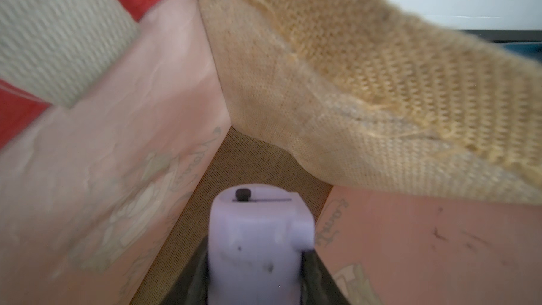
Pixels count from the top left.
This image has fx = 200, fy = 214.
**Question:** How far does the lilac flashlight located at [258, 226] sit from the gripper fingertips? Tell me briefly.
**Answer:** I estimate 0.031 m.

**Question:** Say the move that gets the fingers lined up with the cream handle located at [43, 38]. Tell me briefly.
**Answer:** That's 0.062 m to the left and 0.084 m up.

